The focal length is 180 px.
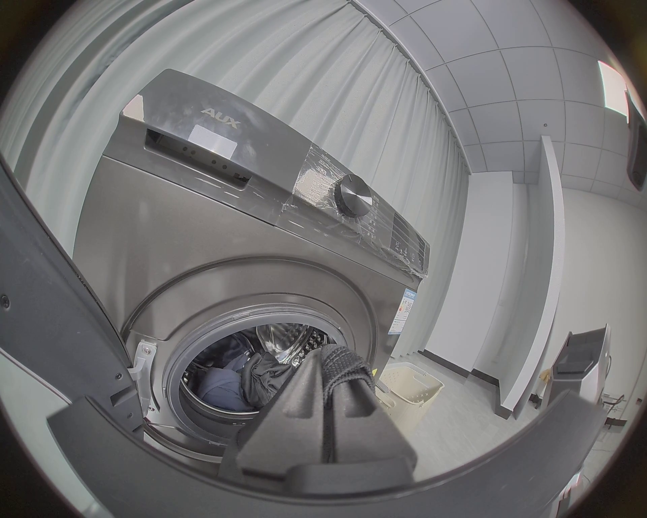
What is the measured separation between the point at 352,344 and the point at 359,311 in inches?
2.80

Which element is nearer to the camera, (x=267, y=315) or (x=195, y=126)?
(x=195, y=126)

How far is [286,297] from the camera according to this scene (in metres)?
0.223

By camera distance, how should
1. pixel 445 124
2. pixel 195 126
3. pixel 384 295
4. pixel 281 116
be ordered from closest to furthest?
pixel 195 126
pixel 384 295
pixel 281 116
pixel 445 124

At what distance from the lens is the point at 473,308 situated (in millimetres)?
1788

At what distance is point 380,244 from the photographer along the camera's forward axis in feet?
0.891

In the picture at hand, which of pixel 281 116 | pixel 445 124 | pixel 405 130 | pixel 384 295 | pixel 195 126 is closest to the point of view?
pixel 195 126

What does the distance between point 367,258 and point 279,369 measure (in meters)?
0.370

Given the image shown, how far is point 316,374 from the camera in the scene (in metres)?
0.064

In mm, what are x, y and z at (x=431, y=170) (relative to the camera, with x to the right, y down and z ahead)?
(1034, -839, 1389)

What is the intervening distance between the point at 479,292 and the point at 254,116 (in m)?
2.756

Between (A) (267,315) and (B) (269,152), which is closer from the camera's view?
(B) (269,152)

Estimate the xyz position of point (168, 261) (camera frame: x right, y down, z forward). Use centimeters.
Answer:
(-15.1, 0.3, 13.8)

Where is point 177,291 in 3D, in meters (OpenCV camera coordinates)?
(-0.152, 0.034, 0.149)

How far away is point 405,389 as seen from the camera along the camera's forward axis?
77.4 cm

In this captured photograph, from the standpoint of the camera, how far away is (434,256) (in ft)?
5.386

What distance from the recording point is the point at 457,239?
81.10 inches

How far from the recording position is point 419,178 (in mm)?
1283

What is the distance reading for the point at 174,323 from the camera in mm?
152

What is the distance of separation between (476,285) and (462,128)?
2.102m

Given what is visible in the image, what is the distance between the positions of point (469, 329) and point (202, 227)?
2730 mm

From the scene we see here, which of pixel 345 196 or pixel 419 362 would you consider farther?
pixel 419 362

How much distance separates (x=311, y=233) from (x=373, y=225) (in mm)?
110
